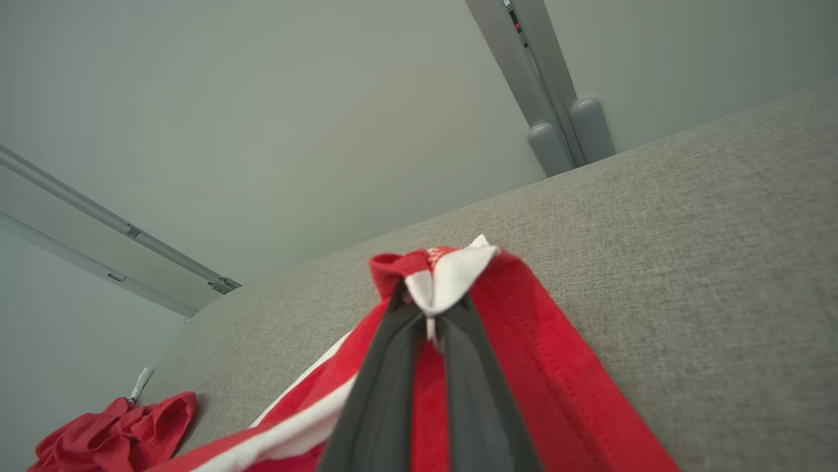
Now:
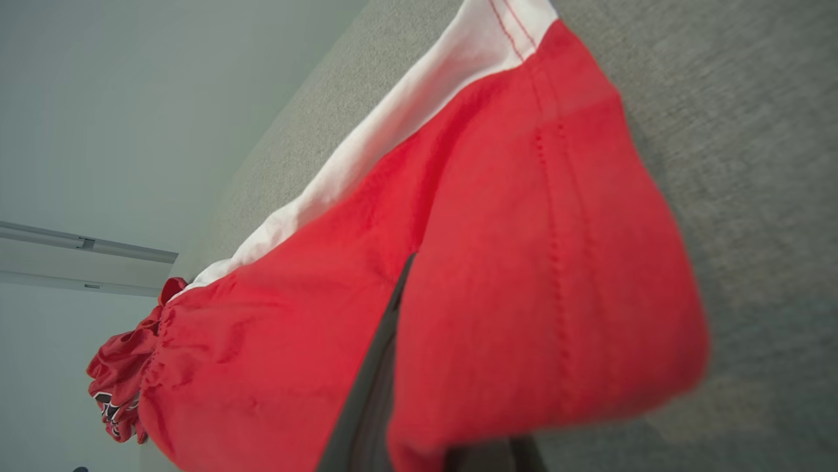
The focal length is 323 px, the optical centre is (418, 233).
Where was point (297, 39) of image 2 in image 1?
[409, 134]
